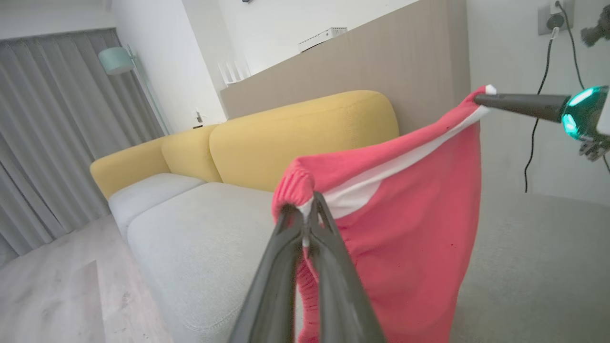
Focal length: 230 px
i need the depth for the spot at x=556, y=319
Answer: about 11.9 inches
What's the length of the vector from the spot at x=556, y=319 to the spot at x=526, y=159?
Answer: about 33.2 inches
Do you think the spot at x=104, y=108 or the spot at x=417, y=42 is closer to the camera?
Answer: the spot at x=417, y=42
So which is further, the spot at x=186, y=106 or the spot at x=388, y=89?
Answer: the spot at x=186, y=106
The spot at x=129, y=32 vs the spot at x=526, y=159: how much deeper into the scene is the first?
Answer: about 58.1 inches
